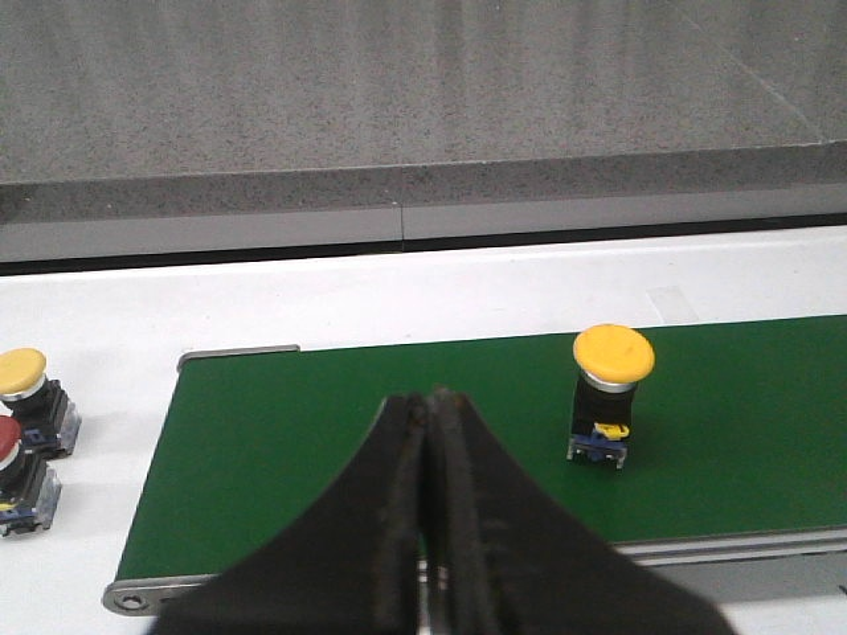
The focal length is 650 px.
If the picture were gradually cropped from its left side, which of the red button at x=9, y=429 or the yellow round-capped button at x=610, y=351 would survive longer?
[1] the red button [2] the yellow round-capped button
2
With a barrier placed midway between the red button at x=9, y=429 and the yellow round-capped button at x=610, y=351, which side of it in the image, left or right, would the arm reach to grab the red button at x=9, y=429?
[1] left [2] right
1
